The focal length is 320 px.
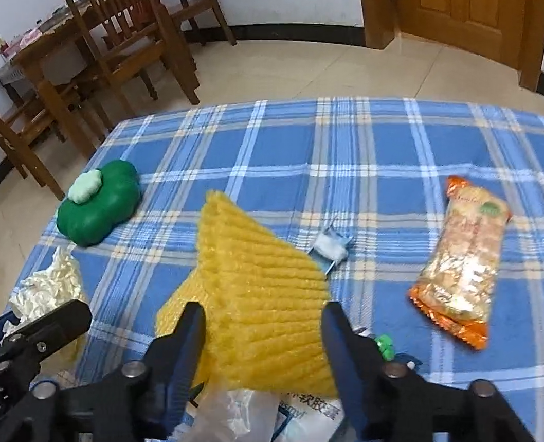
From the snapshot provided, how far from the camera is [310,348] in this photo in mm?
113

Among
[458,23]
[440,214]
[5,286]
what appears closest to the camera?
[440,214]

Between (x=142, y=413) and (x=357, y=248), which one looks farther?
(x=357, y=248)

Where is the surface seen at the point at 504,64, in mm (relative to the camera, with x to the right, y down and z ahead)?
(1317, -887, 1253)

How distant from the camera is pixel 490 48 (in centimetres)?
125.1

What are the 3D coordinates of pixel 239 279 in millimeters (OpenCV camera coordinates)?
(-11, 21, 110)

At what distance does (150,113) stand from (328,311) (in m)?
1.79

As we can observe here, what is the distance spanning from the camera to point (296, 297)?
0.13m

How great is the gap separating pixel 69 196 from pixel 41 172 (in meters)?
1.34

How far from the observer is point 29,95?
164.7 centimetres

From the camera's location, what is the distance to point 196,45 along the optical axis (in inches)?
88.79

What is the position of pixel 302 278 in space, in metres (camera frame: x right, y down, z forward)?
(0.014, 0.026, 0.140)

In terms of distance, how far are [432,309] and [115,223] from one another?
0.823 feet

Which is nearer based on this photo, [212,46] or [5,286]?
[5,286]

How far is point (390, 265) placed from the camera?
180 mm

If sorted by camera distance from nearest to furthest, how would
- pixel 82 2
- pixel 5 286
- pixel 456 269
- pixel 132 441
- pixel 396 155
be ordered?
1. pixel 132 441
2. pixel 456 269
3. pixel 396 155
4. pixel 82 2
5. pixel 5 286

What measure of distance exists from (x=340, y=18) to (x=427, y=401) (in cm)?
194.6

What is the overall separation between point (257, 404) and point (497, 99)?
1563mm

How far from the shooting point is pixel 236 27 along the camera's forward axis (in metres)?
1.97

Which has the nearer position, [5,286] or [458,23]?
[5,286]

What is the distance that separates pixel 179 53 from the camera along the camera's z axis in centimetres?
140.5

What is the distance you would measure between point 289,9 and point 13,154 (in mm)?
1981

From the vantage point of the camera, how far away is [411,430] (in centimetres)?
5.4
